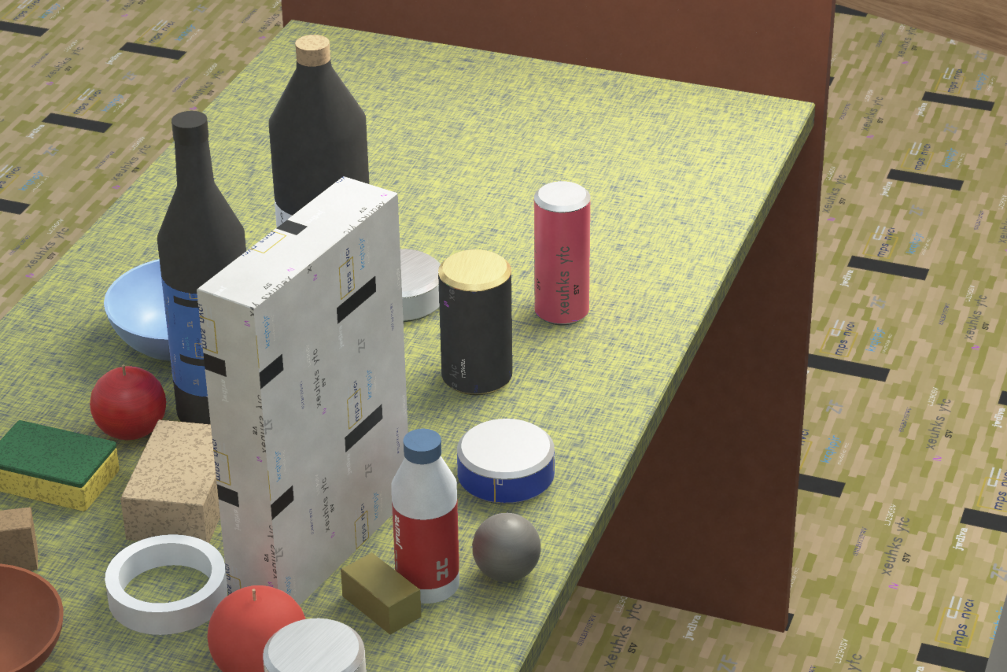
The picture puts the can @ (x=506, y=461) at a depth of 2.0 m.
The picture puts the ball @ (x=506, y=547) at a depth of 1.9 m.
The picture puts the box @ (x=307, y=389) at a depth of 1.8 m.
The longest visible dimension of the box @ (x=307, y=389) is 0.3 m.
